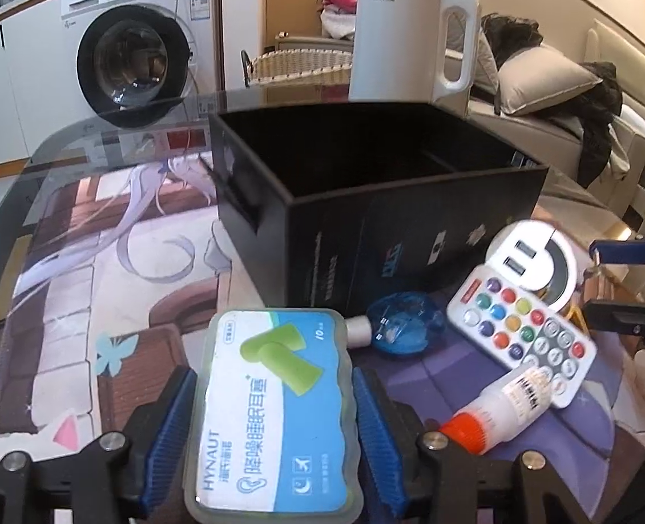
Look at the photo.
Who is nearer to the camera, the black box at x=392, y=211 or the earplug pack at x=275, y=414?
earplug pack
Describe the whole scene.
A gripper with black and blue fingers is around a flat plastic case with a blue and white label, above a table with a colourful illustrated covering. Behind the case are an open black box, a white remote with coloured buttons, a small bottle with an orange cap and a blue rounded object. A washing machine and a sofa with cushions are in the background.
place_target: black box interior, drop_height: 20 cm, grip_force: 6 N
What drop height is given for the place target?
20 cm
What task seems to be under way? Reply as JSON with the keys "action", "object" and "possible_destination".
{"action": "picking up", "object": "flat plastic case with a blue and white label", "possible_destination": "open black box"}
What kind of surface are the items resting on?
They are on a table covered with a colourful illustrated print.
